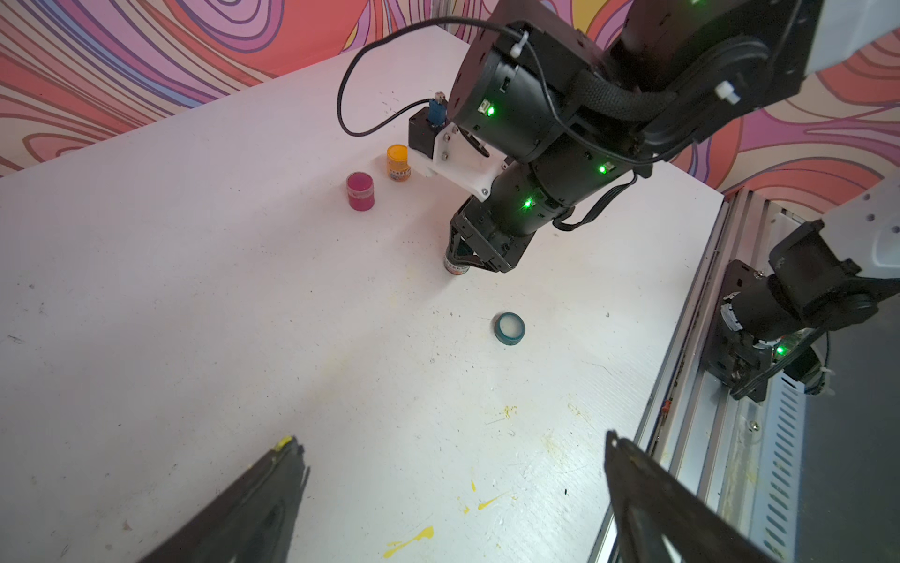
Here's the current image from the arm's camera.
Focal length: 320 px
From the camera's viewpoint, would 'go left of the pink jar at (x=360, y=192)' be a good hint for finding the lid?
no
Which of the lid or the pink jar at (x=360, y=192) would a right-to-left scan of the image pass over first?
the lid
